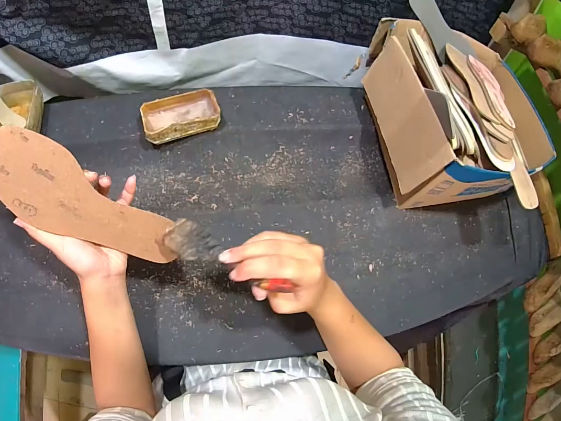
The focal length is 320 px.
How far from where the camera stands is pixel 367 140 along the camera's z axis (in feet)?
2.02

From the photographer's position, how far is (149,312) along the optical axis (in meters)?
0.42

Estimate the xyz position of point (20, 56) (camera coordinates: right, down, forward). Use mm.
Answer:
(-662, -407, 571)

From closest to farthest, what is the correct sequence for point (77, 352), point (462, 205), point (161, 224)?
point (161, 224), point (77, 352), point (462, 205)

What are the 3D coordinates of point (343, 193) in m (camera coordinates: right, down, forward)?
(0.111, -0.028, 0.557)

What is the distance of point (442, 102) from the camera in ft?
1.24

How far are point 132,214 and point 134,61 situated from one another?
0.50m

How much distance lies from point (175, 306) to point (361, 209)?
13.09 inches

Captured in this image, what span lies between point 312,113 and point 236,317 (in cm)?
37.9

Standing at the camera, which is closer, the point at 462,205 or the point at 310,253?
the point at 310,253

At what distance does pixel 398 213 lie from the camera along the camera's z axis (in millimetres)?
549

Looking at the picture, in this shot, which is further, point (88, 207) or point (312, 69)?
point (312, 69)

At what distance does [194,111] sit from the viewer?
52.6 cm

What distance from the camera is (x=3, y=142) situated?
22.7 cm

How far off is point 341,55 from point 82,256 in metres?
0.76

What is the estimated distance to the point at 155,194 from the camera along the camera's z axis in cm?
50.1

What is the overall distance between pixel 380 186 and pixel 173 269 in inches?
15.26

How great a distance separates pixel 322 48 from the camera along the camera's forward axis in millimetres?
742

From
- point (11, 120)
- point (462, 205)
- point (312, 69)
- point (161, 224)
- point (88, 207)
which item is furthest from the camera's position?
point (312, 69)

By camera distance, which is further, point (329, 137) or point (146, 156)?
point (329, 137)

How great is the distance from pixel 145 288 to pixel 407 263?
0.42 m

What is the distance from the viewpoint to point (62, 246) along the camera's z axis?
0.26 meters

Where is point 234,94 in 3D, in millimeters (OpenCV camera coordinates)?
(-80, -213, 563)
